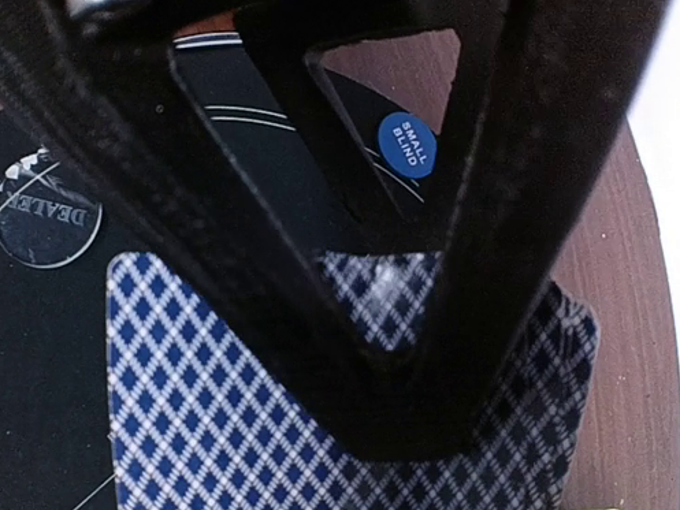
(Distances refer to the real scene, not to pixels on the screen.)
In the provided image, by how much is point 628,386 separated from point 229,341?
0.48 m

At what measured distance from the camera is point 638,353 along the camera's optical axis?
41.3cm

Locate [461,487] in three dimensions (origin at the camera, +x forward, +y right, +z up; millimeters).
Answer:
(55, 17, -31)

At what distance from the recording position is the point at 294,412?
0.186ft

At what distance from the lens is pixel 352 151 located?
10.7 centimetres

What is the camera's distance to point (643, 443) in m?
0.41

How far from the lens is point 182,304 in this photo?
0.06m

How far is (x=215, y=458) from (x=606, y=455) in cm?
45.6

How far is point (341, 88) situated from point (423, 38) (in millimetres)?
100

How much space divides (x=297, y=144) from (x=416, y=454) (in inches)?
9.47

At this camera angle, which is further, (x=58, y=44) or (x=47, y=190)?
(x=47, y=190)

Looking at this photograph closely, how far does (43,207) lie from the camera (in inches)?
8.17

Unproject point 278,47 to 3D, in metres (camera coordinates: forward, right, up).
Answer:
(0.102, -0.014, 0.049)

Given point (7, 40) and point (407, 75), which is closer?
point (7, 40)

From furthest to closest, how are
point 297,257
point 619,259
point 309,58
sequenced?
point 619,259 → point 309,58 → point 297,257

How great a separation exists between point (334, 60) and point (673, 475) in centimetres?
60.7

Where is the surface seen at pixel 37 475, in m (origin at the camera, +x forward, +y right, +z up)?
(0.187, -0.156, -0.115)

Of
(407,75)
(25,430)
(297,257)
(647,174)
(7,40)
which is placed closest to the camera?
(7,40)

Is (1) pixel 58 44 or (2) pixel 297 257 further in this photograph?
(2) pixel 297 257

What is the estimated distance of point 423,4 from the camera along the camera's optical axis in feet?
0.30

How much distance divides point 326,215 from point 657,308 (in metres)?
0.41

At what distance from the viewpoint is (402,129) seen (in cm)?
31.0

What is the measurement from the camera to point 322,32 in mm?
99
